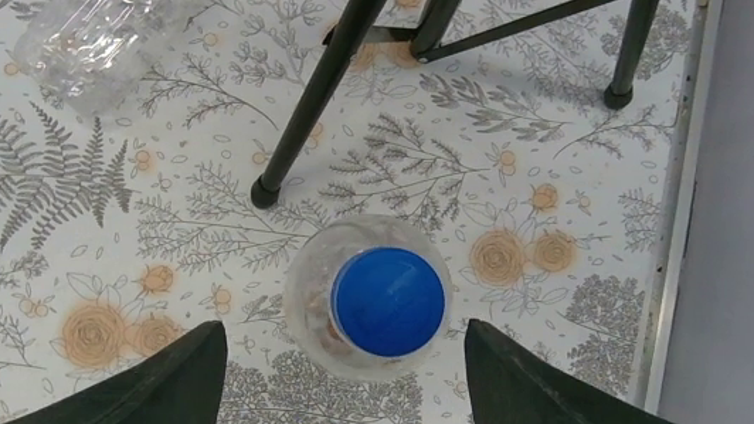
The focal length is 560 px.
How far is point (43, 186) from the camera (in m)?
0.37
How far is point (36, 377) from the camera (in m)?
0.36
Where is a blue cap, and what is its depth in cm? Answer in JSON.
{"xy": [389, 291], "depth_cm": 14.6}
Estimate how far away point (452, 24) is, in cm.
39.6
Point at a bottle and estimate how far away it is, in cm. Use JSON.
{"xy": [105, 27], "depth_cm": 37.8}
